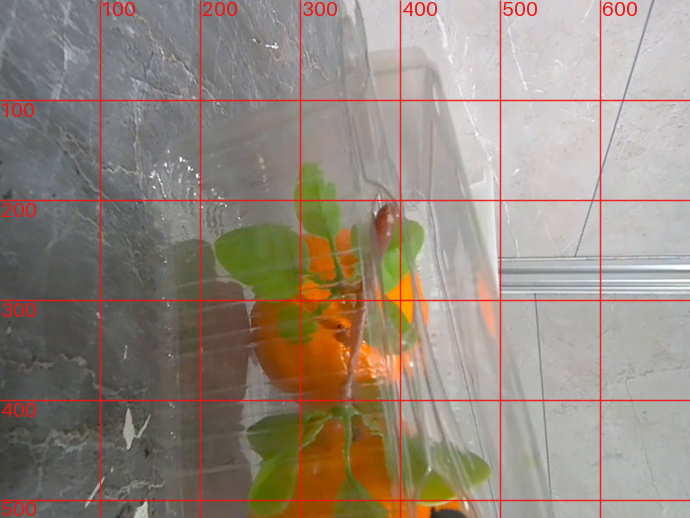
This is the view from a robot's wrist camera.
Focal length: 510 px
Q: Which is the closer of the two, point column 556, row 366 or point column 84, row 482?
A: Point column 84, row 482 is the nearer one.
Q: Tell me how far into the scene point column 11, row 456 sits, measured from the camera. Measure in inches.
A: Approximately 3.7 inches.
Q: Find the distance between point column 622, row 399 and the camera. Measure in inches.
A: Its depth is about 25.9 inches.
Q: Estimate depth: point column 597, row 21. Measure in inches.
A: The camera is 16.8 inches from point column 597, row 21.
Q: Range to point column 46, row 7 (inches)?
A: It's roughly 4.1 inches from the lens.
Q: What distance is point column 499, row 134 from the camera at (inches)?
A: I'd say 20.9 inches.
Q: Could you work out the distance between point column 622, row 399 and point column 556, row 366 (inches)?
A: It's about 3.0 inches.
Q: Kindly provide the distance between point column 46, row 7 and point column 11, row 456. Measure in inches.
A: ~3.5 inches
